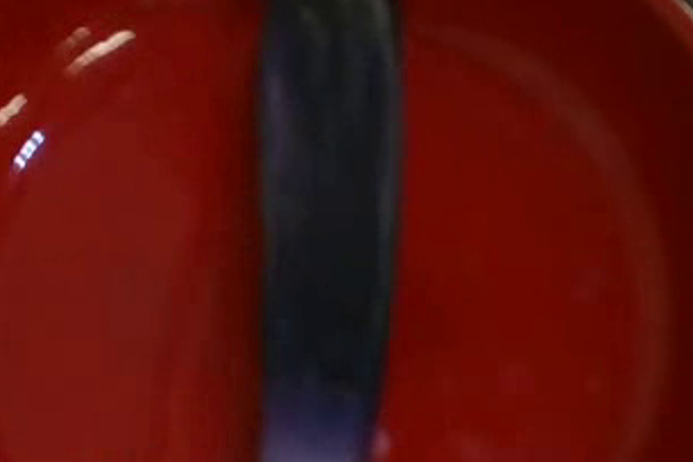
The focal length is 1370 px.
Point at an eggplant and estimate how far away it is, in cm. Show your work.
Location: (331, 62)
Edge pixels: (260, 301), (389, 304)
Apparent size = √((389 - 260)² + (304 - 301)²) = 129 px
Real size ≈ 3.1 cm
Depth = focal length · real size / apparent size = 1370 · 3.1 / 129 = 32.9 cm
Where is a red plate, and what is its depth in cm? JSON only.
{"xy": [44, 268], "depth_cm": 38.9}
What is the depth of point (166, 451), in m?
0.364
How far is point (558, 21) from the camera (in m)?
0.367
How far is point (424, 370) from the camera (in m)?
0.355
